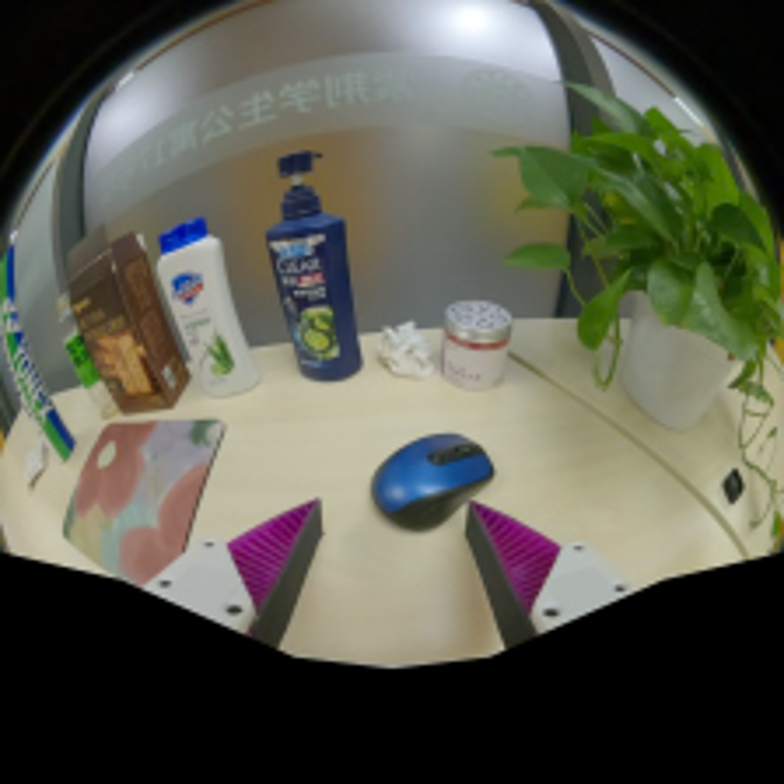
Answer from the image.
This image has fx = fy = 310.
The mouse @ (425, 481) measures 5.3 cm across.
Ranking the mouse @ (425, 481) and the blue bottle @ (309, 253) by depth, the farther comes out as the blue bottle.
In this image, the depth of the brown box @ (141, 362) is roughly 26.3 cm.
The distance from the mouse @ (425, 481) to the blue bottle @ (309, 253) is 20.3 cm.
